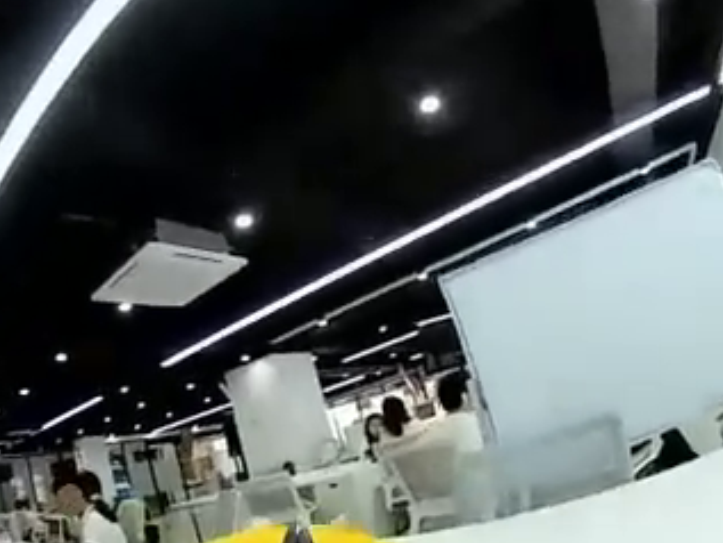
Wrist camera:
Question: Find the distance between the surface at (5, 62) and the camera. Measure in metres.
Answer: around 1.76 metres

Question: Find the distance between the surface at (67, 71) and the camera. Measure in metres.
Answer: around 1.54 metres

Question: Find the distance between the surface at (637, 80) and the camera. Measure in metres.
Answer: around 3.26 metres

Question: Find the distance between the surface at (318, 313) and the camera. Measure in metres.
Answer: around 5.17 metres

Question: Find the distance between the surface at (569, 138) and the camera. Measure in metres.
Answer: around 3.95 metres

